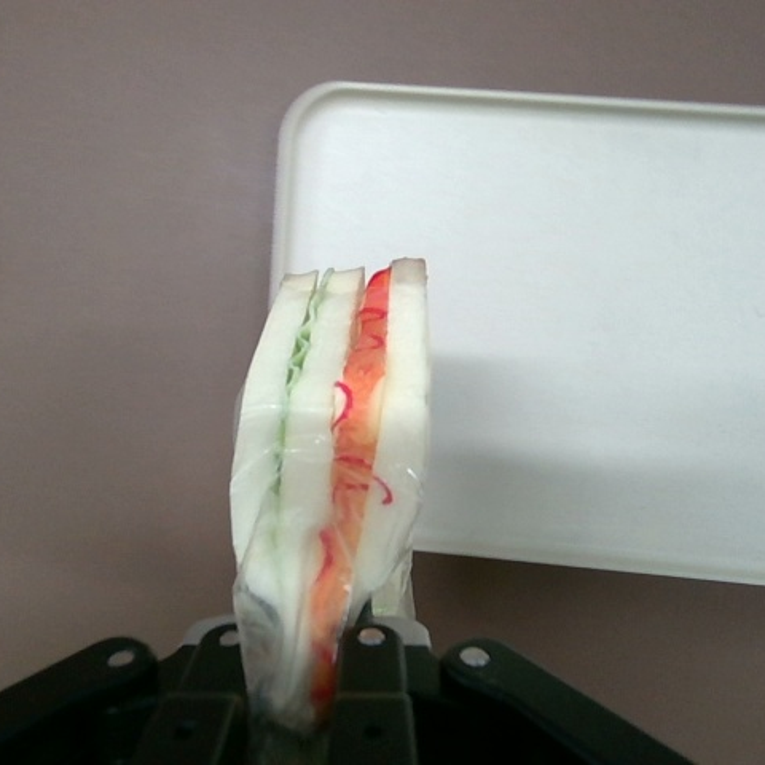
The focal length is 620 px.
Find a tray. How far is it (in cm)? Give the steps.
Location: (651, 266)
Endpoints: (563, 562), (591, 99)
Size in pixels = sqrt((591 - 563)^2 + (562 - 99)^2) = 464 px
Real size ≈ 26.8 cm
Distance = focal length * real size / size in pixels = 620 * 26.8 / 464 = 35.8 cm
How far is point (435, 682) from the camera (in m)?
0.110
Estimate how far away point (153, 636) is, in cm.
40.6
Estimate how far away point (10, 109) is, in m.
0.368
